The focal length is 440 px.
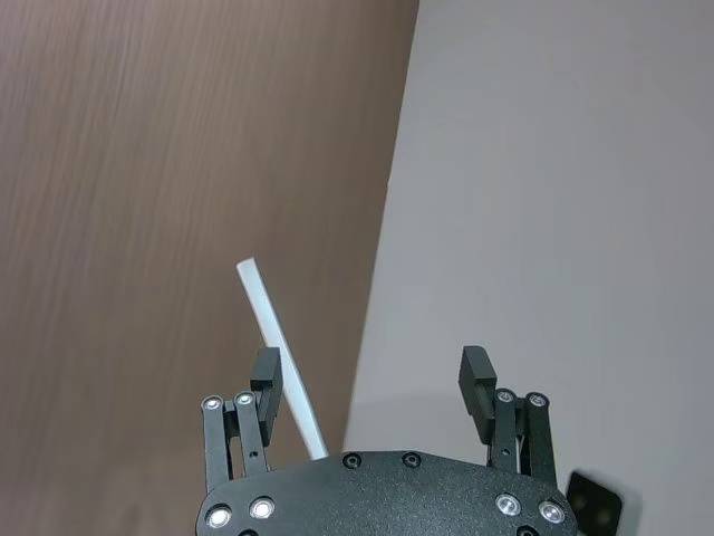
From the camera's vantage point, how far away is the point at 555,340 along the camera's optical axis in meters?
0.529

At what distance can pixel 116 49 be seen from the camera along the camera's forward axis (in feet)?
1.185

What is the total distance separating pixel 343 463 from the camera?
122 mm

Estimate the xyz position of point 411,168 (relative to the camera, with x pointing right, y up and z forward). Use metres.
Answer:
(0.088, 0.163, 0.702)

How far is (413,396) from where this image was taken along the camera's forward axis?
2.150ft

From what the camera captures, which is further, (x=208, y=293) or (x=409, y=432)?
(x=409, y=432)

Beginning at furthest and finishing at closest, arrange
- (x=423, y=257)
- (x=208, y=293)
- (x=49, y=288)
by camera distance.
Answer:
(x=423, y=257) → (x=208, y=293) → (x=49, y=288)

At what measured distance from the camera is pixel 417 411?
0.649 meters

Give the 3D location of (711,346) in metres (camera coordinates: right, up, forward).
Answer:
(0.352, -0.076, 0.431)

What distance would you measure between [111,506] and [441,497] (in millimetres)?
419

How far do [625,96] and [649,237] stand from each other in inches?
6.68

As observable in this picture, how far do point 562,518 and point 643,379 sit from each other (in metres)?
0.443

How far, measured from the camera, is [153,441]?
17.14 inches

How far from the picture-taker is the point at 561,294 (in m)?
0.532

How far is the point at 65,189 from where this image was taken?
1.113 feet

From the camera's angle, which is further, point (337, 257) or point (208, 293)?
point (337, 257)

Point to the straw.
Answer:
(266, 309)

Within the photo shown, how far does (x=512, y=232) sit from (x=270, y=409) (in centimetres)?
50.0
